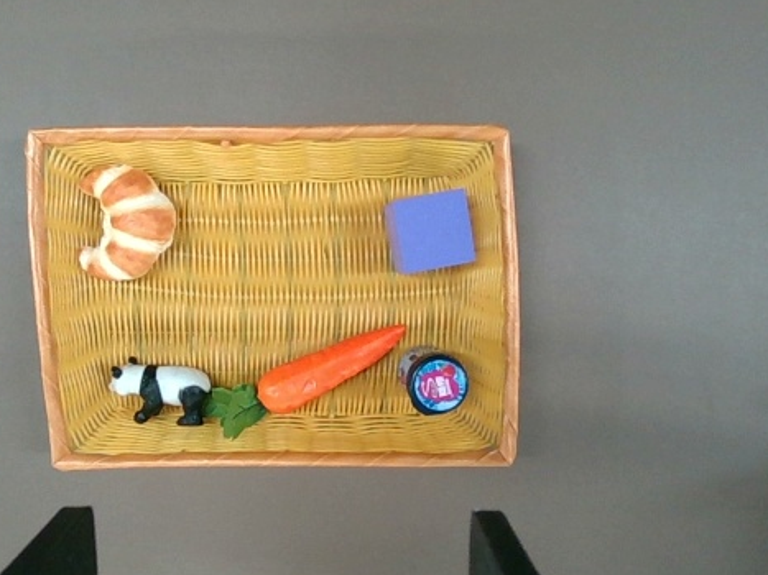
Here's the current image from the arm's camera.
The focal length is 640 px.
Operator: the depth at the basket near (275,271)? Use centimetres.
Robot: 58.4 centimetres
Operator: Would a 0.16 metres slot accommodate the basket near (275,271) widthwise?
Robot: nope
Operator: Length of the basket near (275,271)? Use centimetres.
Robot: 39.8 centimetres
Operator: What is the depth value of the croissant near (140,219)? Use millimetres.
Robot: 531 millimetres
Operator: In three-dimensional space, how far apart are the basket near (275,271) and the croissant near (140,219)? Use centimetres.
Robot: 12.8 centimetres
